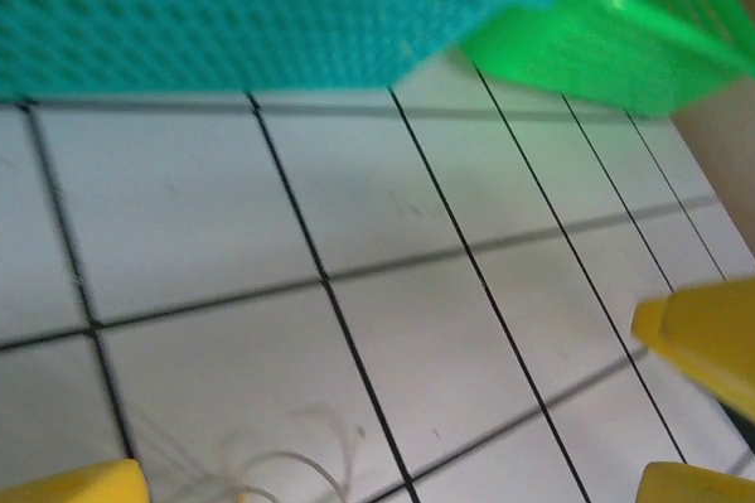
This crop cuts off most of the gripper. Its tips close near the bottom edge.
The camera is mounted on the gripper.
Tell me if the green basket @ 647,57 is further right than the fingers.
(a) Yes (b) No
a
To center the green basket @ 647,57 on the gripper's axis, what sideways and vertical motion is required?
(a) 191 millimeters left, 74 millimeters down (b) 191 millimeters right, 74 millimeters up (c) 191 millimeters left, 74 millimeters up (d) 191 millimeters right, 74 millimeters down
b
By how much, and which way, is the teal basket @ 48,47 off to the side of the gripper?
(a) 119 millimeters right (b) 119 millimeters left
b
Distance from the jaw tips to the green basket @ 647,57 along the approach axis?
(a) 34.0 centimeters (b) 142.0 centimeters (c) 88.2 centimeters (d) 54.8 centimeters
a
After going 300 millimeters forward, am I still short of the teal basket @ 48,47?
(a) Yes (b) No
b
